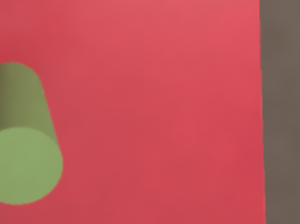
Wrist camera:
[request] Camera-to-cylinder at pixel (15,137) range?
[reply] 5.9 inches from the camera.
[request] How far from the camera would you say point (178,89) is?
[reply] Point (178,89) sits about 9.9 inches away.
[request] what is distance of point (236,27) to the camera
[reply] 9.8 inches or so.
[request] The cylinder at pixel (15,137) is how far from point (134,115)?
[reply] ~4.2 inches
[request] Depth-wise, point (268,90) or point (134,68): which comes first?
[reply] Point (134,68).
[request] Is point (134,115) further away from the camera than point (284,150)? Write 1 for yes and 0 for no.
[reply] 0
